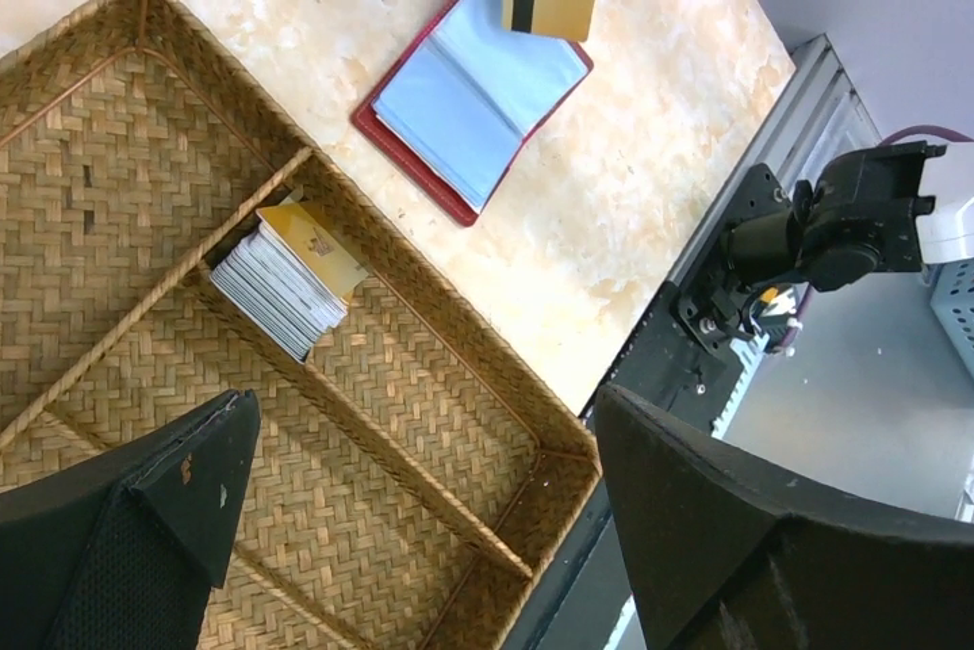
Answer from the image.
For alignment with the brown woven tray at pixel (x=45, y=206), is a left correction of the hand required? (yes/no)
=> Yes.
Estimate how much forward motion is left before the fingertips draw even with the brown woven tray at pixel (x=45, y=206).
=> The brown woven tray at pixel (x=45, y=206) is 0.142 meters ahead.
